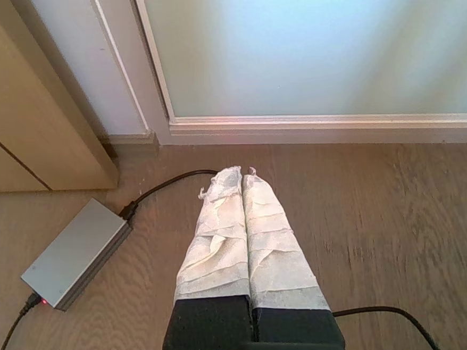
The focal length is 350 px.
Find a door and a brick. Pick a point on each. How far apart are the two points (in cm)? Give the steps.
Door: pixel (332, 53), depth ≈ 61.3 cm
Brick: pixel (77, 252), depth ≈ 69.4 cm
Gap in the image plane ≈ 60.6 cm
Depth gap = 69.4 - 61.3 = 8.1 cm
Straight-line distance = √(gap in the image plane² + depth gap²) = √(60.6² + 8.1²) = 61.1 cm
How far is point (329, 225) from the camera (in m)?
0.743
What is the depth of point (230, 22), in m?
0.563
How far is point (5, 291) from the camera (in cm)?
74.4
